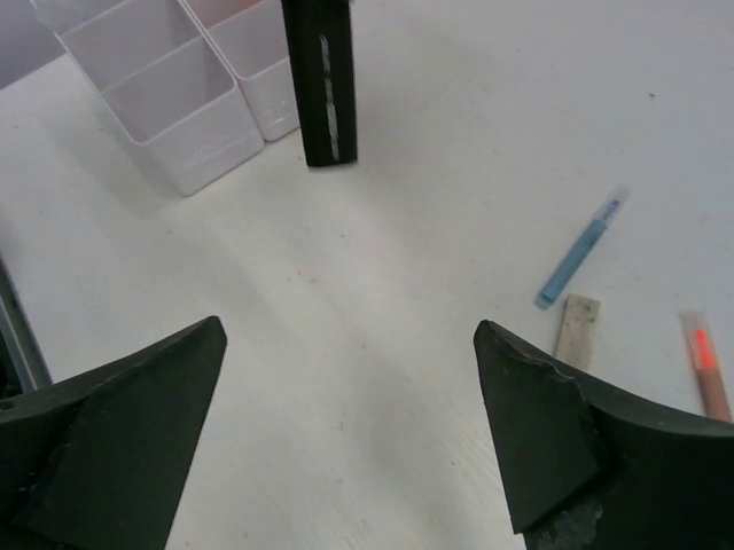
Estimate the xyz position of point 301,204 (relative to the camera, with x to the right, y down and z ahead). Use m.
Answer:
(-0.057, -0.066, 0.384)

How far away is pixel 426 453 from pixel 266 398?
11.5 centimetres

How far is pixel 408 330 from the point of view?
12.65 inches

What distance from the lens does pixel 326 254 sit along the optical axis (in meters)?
0.359

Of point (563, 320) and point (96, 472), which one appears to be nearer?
point (96, 472)

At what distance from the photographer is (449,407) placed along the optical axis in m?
0.294

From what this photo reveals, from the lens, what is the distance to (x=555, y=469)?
0.289 feet

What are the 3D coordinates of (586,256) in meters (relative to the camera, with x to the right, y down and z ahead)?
(0.159, -0.019, 0.324)

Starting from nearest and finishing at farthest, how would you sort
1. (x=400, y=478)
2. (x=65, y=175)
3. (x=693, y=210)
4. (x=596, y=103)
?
(x=400, y=478) < (x=693, y=210) < (x=596, y=103) < (x=65, y=175)

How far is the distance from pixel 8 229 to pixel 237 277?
0.249 metres

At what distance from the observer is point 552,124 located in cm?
38.4

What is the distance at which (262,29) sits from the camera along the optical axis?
37.7 centimetres

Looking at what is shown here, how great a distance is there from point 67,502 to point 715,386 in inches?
12.89

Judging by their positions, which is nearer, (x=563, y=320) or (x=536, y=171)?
(x=563, y=320)

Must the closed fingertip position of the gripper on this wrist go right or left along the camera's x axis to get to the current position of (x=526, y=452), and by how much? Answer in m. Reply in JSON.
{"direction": "right", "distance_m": 0.043}

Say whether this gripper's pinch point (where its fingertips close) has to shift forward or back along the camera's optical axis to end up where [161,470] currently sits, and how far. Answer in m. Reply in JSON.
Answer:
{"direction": "back", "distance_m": 0.045}

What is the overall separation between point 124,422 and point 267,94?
1.124 ft

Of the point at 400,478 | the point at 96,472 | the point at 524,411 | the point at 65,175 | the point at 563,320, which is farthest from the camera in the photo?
the point at 65,175

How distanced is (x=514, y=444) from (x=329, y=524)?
0.203 meters

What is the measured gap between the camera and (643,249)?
0.322 m

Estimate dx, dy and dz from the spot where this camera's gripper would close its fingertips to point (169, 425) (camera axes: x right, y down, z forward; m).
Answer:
(-0.041, 0.018, -0.042)

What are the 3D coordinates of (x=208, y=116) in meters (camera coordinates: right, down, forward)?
(-0.127, -0.133, 0.357)

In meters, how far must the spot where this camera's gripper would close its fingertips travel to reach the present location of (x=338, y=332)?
0.180

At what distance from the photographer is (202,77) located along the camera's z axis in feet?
1.242

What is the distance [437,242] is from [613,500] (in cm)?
28.9

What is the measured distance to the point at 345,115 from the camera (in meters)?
0.189
